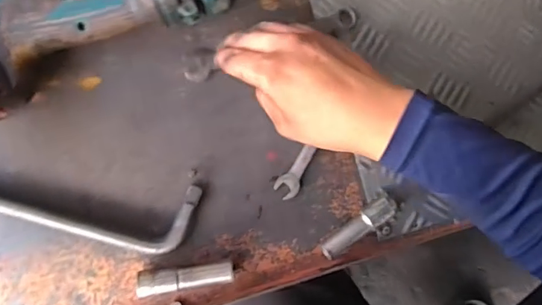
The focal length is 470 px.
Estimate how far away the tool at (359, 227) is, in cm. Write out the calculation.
Edges: (321, 253), (396, 201)
Physical size across the line of sight ≈ 7.9 cm
Size in pixels = √((396 - 321)² + (253 - 201)²) = 91 px
Depth = focal length × physical size / size in pixels = 470 × 7.9 / 91 = 40.8 cm
